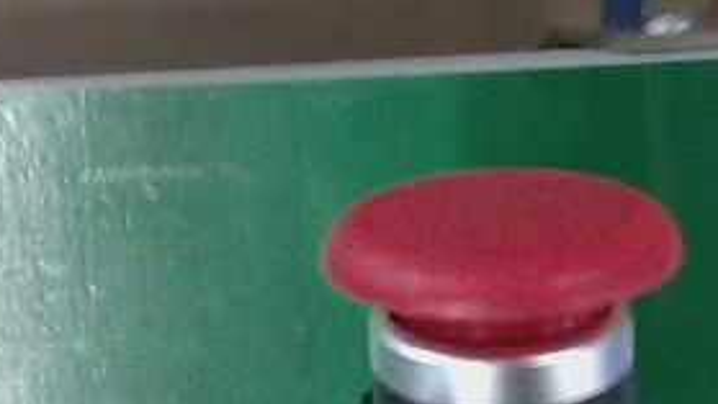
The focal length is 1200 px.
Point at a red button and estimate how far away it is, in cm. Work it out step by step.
Position in the image: (521, 258)
Edge pixels: (326, 269), (680, 250)
Size in the image = sqrt((680 - 326)**2 + (269 - 250)**2) = 355 px
Physical size ~ 4.3 cm
Distance = focal length * physical size / size in the image = 1200 * 4.3 / 355 = 14.5 cm
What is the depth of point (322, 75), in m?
0.20
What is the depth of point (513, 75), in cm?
19.5
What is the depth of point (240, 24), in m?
0.26
